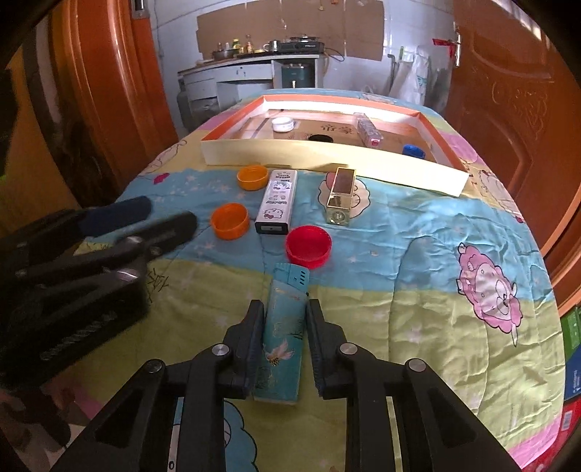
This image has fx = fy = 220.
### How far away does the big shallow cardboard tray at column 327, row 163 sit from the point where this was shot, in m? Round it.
About 0.21 m.

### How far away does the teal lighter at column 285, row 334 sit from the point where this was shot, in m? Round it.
About 0.11 m.

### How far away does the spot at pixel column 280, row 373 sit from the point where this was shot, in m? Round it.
About 0.10 m.

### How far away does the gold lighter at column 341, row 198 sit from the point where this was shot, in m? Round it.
About 0.17 m.

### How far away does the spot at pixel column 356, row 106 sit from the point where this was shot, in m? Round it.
About 0.33 m.

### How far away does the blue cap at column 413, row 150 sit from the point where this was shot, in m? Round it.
About 0.23 m.

